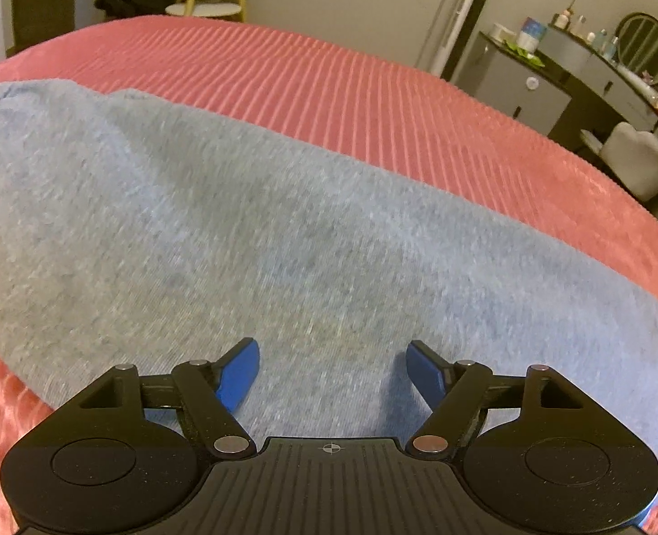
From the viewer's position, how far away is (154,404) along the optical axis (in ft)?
0.27

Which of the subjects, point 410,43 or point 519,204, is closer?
point 519,204

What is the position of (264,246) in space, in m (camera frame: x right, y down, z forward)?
(-0.033, -0.011, 0.173)

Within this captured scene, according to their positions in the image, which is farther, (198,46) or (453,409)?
(198,46)

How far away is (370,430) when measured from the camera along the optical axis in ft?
0.42

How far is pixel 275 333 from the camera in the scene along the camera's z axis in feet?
0.49

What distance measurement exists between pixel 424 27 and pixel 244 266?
5.932ft

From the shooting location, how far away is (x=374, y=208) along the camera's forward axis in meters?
0.20

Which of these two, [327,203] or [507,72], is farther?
[507,72]

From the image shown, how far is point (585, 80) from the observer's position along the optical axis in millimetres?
959

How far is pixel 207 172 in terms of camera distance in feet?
0.62

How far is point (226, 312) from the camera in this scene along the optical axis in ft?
0.49

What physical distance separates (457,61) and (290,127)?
55.85 inches

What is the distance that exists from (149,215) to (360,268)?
0.12 meters

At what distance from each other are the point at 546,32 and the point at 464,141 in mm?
1491

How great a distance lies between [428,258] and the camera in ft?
0.63

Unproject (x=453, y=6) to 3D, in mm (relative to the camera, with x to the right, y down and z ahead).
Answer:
(598, -1283, 1204)

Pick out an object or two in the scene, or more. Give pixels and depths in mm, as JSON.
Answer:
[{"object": "pants", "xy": [238, 237], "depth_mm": 172}, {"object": "pink ribbed bedspread", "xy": [374, 101], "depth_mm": 345}]
